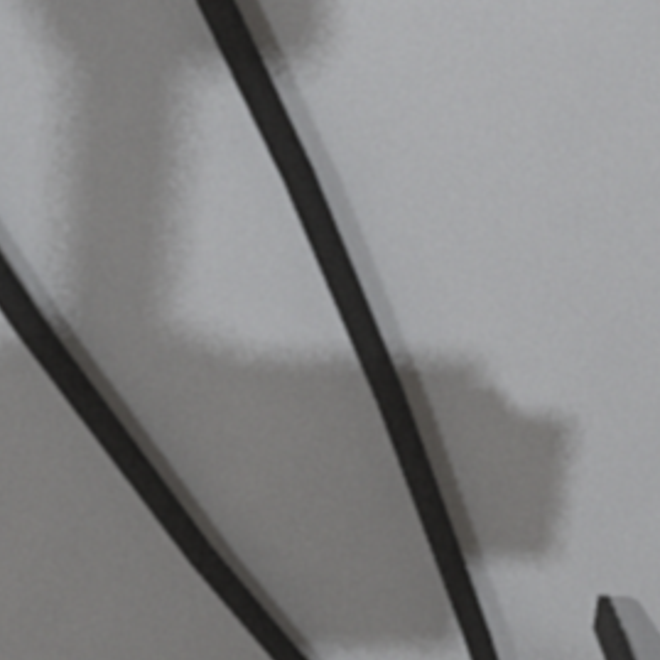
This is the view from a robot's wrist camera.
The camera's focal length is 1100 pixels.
Say the depth of point column 433, row 285. [mm] Answer in JSON.
Answer: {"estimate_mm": 196}
Does point column 114, row 383 fall at a range of less than 260 millimeters from the camera? Answer in JSON.
Answer: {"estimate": true}
I'm trying to tell which is farther from the camera, point column 209, row 631 or point column 271, row 212. Answer in JSON.
Answer: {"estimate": "point column 209, row 631"}
In this image, is point column 69, row 47 over 300 millimeters away from the camera? Answer in JSON.
Answer: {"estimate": false}
How far does point column 40, row 217 lie from the point of view of this shot? [mm] Answer in JSON.
Answer: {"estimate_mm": 191}
